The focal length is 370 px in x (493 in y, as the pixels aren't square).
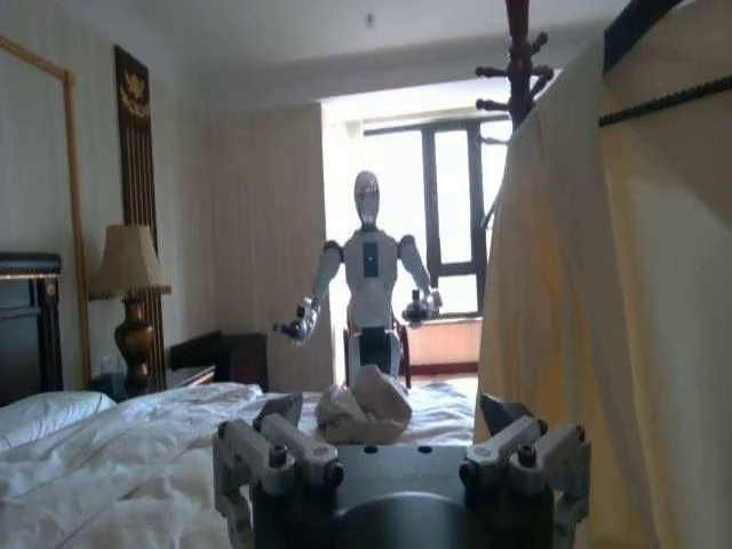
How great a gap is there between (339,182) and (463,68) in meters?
1.663

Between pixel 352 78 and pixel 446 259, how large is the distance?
2.257m

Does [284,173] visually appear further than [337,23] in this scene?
Yes

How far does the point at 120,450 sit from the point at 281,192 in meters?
2.803

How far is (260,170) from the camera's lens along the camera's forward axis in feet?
12.273

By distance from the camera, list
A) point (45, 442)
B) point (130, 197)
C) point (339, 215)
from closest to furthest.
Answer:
point (45, 442), point (130, 197), point (339, 215)

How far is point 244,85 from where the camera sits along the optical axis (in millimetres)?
3533

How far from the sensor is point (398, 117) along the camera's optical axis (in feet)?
14.993

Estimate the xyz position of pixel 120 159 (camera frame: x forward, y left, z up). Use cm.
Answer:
(247.4, 168.2, 62.5)

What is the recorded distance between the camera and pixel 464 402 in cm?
148.0

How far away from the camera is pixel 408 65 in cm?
345.6

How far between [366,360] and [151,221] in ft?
6.327

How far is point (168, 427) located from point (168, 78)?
103.85 inches

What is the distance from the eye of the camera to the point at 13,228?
1.760m

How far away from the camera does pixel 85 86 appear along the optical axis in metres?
2.213

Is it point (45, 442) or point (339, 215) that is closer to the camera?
point (45, 442)

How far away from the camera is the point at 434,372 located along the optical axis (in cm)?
460.2

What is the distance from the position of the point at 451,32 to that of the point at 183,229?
264.8cm

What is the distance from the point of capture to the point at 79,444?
115.4cm

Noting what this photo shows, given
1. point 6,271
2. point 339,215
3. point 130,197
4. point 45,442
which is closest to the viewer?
point 45,442

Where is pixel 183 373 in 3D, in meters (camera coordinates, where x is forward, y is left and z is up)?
(2.433, 1.232, -0.444)

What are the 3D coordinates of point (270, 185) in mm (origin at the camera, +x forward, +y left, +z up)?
(3738, 1009, 737)
